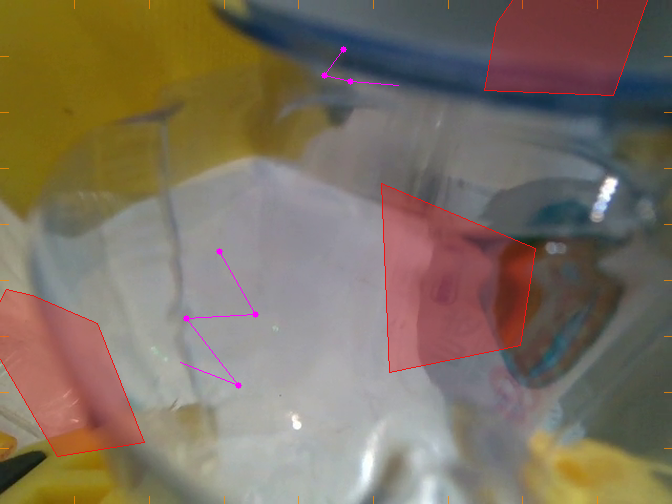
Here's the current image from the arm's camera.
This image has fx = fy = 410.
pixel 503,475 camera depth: 66 millimeters.
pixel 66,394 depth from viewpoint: 345 millimeters.
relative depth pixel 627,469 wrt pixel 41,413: -274 millimeters.
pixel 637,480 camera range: 59 millimeters.
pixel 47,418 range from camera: 330 millimeters.
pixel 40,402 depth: 335 millimeters.
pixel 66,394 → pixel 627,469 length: 404 millimeters.
